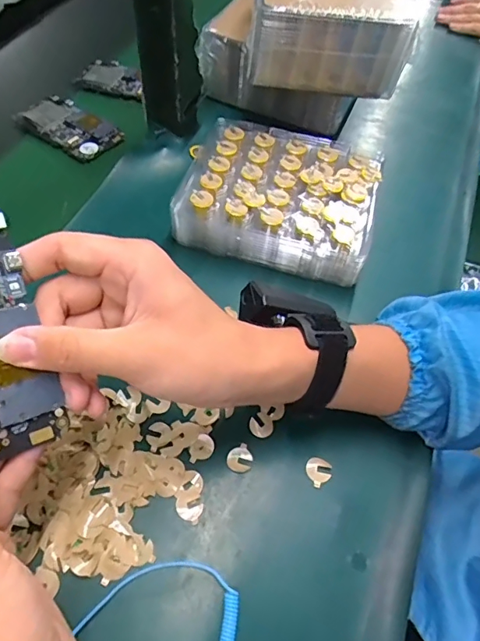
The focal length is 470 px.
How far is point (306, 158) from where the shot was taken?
17.87 inches

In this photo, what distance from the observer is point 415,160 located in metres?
0.54

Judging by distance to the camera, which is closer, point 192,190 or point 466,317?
point 466,317

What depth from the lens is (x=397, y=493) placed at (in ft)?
1.05

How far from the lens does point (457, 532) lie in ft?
1.44

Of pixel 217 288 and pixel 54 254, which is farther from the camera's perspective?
pixel 217 288

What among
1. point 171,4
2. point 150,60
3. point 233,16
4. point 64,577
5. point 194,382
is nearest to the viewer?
point 194,382

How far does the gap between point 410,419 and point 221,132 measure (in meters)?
0.33

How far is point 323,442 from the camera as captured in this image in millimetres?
337

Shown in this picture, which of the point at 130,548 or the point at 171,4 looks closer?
the point at 130,548

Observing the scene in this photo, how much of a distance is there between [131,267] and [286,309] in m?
0.12

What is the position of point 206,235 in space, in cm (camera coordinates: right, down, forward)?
(-3.0, -7.7, 42.0)

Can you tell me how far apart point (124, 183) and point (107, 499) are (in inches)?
12.02

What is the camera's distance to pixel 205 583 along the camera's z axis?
0.929ft

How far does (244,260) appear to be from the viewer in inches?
16.95

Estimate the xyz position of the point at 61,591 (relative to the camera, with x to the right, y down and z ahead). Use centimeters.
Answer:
(-10.4, 15.9, 27.4)

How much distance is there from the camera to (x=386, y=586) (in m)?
0.29

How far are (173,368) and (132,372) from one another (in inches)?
0.80

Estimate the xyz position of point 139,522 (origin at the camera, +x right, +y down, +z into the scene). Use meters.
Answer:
(-0.064, 0.129, 0.299)

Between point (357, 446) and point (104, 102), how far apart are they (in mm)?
506

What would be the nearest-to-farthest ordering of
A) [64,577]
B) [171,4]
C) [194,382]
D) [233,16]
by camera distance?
[194,382], [64,577], [171,4], [233,16]

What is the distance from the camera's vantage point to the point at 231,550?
0.30 m

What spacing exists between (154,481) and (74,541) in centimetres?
5.9
